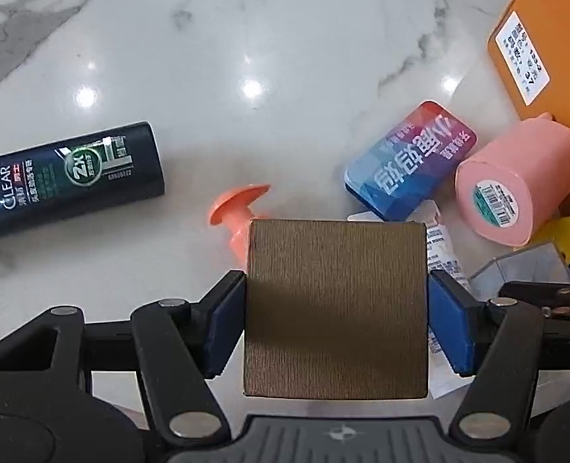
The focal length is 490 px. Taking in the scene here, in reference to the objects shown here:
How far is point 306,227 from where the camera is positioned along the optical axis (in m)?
0.15

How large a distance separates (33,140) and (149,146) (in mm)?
90

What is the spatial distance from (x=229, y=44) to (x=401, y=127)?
0.13 metres

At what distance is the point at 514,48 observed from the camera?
1.083ft

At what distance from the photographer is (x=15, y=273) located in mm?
243

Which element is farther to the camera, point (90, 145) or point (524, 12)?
point (524, 12)

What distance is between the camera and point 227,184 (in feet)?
0.93

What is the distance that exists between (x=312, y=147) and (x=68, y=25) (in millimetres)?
202

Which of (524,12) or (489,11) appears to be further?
(489,11)

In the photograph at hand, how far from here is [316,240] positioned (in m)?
0.15

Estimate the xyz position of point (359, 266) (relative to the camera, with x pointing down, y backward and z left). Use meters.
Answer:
(0.011, -0.148, -0.022)

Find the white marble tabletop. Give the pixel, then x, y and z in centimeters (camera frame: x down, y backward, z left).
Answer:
[181,0], at (-17.1, -33.9, 8.2)

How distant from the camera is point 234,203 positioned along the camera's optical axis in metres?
0.25

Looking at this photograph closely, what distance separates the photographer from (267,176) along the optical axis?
290 millimetres

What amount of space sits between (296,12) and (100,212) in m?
0.21

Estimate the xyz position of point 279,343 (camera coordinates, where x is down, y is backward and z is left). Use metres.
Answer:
(0.033, -0.145, 0.002)

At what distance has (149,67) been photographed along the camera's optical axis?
1.016 feet
